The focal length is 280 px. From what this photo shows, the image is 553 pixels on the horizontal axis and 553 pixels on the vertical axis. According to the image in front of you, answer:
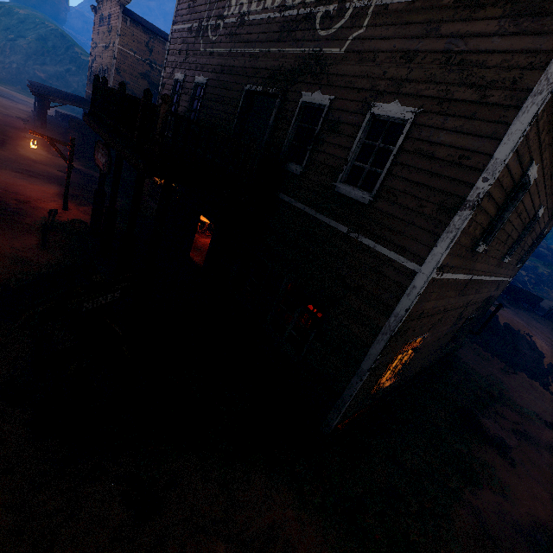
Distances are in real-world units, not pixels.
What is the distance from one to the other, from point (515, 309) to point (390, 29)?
28786 mm

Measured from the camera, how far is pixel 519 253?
9.98m

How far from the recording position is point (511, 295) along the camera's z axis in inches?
1068

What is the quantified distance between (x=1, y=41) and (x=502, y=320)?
90.4 metres

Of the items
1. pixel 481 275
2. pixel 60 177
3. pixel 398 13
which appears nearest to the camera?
pixel 398 13

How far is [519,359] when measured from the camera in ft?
55.8

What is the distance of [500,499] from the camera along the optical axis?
7.57 metres

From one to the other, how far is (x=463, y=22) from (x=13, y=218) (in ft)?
49.2

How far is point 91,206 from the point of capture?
1487 centimetres

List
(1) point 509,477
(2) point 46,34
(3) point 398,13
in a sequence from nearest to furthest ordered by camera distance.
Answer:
(3) point 398,13
(1) point 509,477
(2) point 46,34

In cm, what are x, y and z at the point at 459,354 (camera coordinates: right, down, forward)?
(1059, 453, 1602)

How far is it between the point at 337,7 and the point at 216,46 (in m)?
5.15

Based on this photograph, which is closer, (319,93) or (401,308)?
(401,308)

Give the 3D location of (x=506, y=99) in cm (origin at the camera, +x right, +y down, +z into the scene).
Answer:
(323, -248, 388)

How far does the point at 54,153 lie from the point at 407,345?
26.9 metres

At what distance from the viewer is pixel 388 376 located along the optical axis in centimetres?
725

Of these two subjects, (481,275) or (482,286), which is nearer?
(481,275)

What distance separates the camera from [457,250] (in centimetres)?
486

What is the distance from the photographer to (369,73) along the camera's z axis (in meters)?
5.34

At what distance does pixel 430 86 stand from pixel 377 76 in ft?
3.68

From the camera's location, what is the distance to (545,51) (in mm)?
3600

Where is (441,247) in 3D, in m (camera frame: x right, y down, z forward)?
(2.63, -0.46, 4.41)

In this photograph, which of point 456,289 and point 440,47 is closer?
point 440,47
